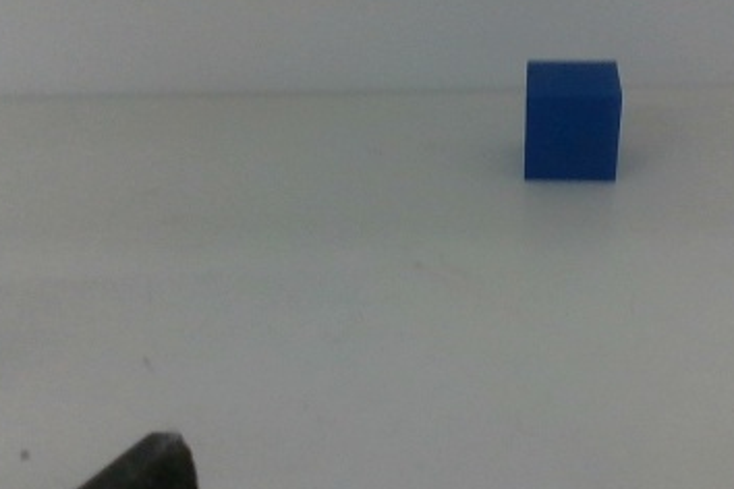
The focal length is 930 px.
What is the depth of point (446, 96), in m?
0.638
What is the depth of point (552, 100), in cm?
49.1
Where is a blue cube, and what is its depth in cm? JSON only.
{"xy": [571, 121], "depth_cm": 49.8}
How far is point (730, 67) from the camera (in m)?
0.631
